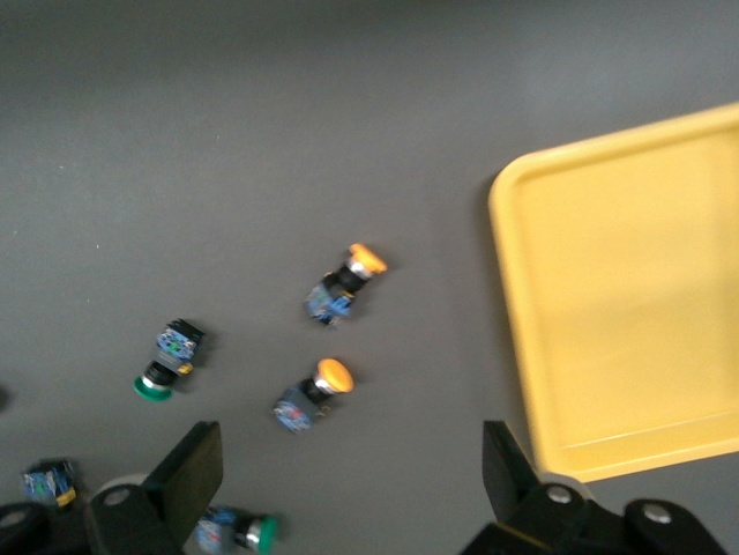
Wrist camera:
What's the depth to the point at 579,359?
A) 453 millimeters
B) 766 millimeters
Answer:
A)
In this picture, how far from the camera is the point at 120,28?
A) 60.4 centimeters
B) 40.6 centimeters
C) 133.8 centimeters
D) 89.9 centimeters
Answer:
B)
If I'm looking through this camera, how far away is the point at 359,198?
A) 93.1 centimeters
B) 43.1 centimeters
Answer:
B)
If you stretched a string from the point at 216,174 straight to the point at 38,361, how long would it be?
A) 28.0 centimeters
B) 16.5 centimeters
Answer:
A)
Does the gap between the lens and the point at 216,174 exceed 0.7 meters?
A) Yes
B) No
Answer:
B)
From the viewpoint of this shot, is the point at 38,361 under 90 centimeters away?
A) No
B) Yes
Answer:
B)
